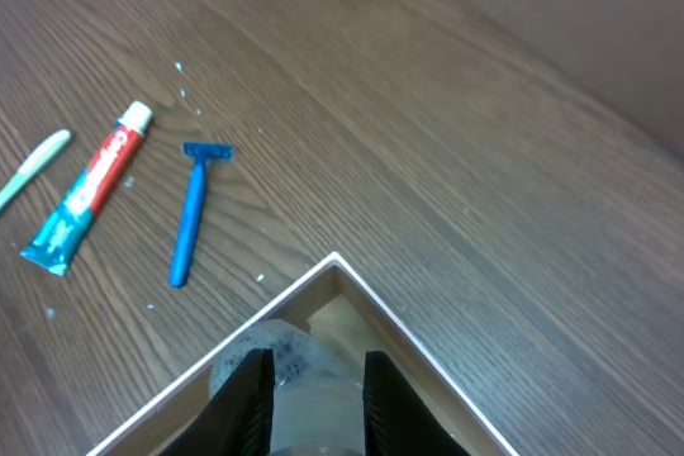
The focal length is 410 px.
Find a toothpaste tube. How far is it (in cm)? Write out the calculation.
Location: (50, 251)
Edges: (41, 265), (151, 115)
Size in pixels = √((151 − 41)² + (265 − 115)²) = 186 px
Physical size ≈ 14.3 cm
Distance = focal length × physical size / size in pixels = 410 × 14.3 / 186 = 31.5 cm
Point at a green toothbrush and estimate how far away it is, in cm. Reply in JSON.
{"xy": [44, 152], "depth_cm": 34.1}
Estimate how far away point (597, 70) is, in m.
0.30
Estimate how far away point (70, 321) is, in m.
0.30
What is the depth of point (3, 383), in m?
0.29
